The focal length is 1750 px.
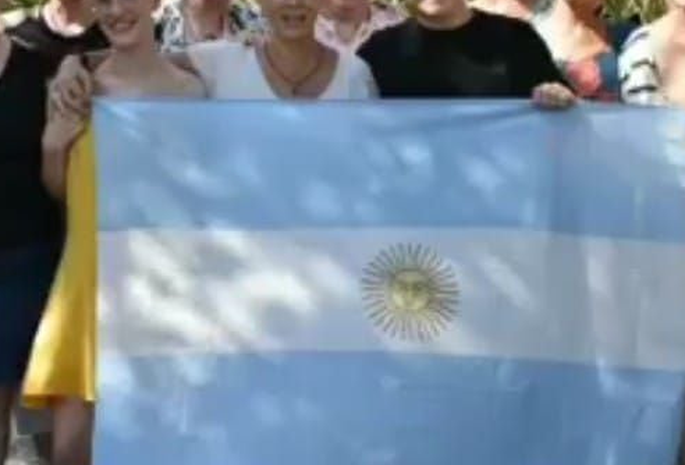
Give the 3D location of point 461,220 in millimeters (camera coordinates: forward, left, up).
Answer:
(4879, -330, 34)

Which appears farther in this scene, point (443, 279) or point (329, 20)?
point (329, 20)

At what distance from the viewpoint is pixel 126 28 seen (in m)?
4.81

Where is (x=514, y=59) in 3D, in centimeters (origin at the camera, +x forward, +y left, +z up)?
(488, -48, 48)

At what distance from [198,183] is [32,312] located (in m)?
0.59

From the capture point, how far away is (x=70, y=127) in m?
4.71

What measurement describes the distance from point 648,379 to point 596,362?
0.49 ft

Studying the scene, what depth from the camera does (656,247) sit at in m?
4.88

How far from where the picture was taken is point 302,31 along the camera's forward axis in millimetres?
4848

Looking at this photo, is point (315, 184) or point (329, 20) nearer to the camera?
point (315, 184)

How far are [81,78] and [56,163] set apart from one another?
0.80ft

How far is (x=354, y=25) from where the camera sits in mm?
5900

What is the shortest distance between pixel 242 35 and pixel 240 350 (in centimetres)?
146

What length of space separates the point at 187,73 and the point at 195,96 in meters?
0.10

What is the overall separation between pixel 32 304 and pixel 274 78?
0.93 metres

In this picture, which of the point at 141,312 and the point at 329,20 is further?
the point at 329,20

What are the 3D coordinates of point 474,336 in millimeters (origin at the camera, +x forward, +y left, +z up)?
(4878, -363, -286)

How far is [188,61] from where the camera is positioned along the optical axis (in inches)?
198

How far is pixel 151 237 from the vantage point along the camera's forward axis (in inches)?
189

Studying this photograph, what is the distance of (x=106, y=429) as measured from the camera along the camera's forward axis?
4801 mm

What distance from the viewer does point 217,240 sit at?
484cm
